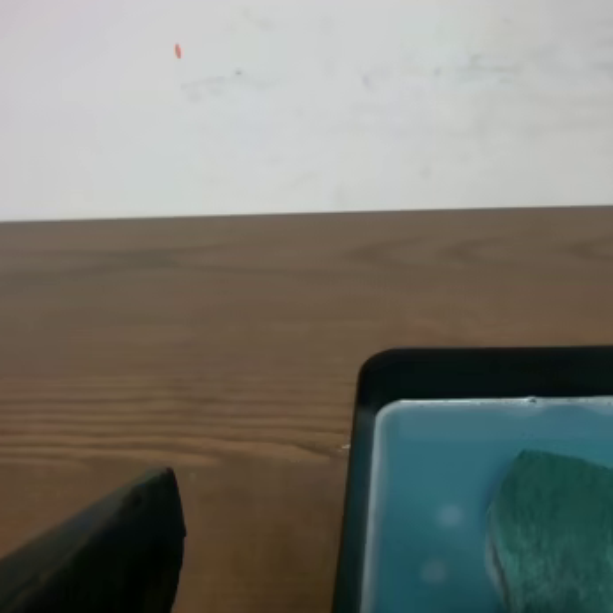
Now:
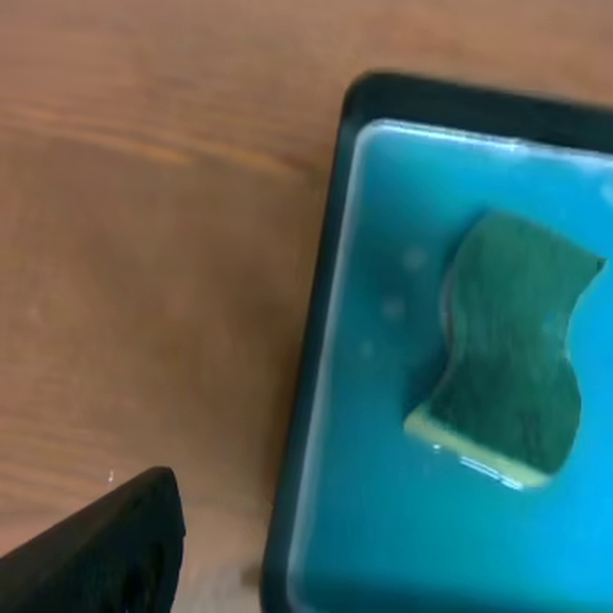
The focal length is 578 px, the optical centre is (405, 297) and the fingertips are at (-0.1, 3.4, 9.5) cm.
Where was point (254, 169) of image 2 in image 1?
[279, 459]
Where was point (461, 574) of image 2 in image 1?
out of view
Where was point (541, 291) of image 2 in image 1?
[590, 519]
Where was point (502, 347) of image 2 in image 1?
[565, 585]
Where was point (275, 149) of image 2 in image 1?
[299, 440]
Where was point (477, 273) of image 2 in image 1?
[517, 515]
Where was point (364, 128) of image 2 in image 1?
[381, 410]
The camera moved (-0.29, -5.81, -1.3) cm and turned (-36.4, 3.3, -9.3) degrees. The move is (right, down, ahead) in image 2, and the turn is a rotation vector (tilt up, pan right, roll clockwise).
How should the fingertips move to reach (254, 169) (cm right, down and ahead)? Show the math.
In image 1: (279, 459)
Lens distortion: small
Without the rotation = (279, 459) rotated by (36.4, -3.3, 9.3) degrees = (242, 51)
Shift in y = 51 − 169 = -118 px
Pixels from centre = 51 − 297 = -246 px
Depth = (focal length × move down − pixels from centre × move ahead) / shift = (578 × (-5.81) − (-246) × (-1.3)) / (-118) = (-3358.18 − 319.8) / (-118) = -3677.98 / (-118) = 31.2 cm
Right of the camera = (x − centre x) × depth / focal length = (254 − 405) × 31.2 / 578 = -8.2 cm
Down from the camera = (y − centre y) × depth / focal length = (169 − 297) × 31.2 / 578 = -6.9 cm
Offset = (right, down, depth) − fingertips = (-8.2, -6.9, 31.2) − (-0.1, 3.4, 9.5) = (-8.1, -10.3, 21.7) cm
Between the fingers? no
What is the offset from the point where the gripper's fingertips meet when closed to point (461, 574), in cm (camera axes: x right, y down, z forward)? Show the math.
In image 1: out of view, so can't triangulate
Estimated depth ≈ 25.0 cm
Right of the camera = (x − centre x) × depth / focal length = (461 − 405) × 25.0 / 578 = 2.4 cm
Down from the camera = (y − centre y) × depth / focal length = (574 − 297) × 25.0 / 578 = 12.0 cm
Offset = (right, down, depth) − fingertips = (2.4, 12.0, 25.0) − (-0.1, 3.4, 9.5) = (2.5, 8.6, 15.5) cm
Between the fingers? no
